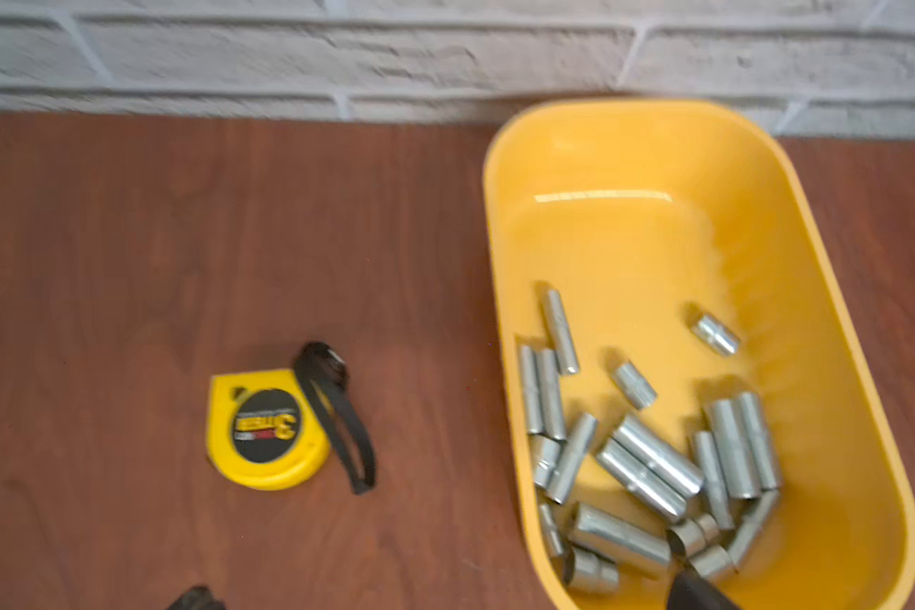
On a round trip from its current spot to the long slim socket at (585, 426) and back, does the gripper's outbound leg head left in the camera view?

no

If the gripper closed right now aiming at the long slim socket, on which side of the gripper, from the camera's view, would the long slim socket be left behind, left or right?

right

